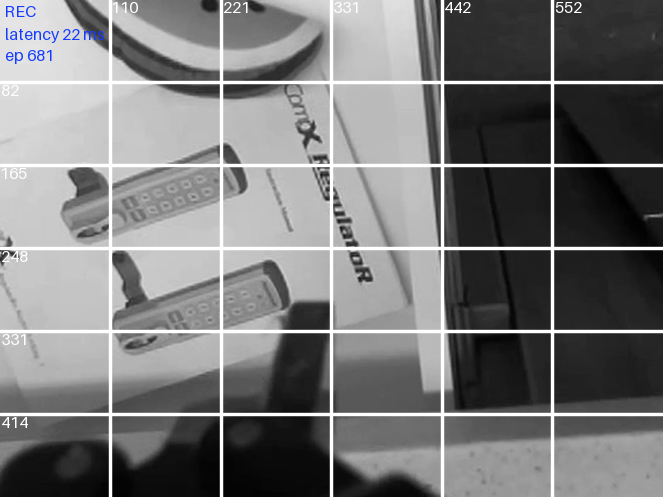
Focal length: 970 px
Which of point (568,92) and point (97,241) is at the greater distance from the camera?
point (568,92)
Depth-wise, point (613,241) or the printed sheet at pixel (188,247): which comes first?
the printed sheet at pixel (188,247)
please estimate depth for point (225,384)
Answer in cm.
52.7 centimetres
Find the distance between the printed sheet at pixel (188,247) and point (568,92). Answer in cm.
77.0 centimetres
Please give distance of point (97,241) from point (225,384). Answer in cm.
10.0 centimetres
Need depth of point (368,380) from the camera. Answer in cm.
51.1 centimetres
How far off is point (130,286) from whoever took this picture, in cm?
52.1 centimetres
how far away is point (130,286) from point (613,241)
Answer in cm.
31.2 centimetres
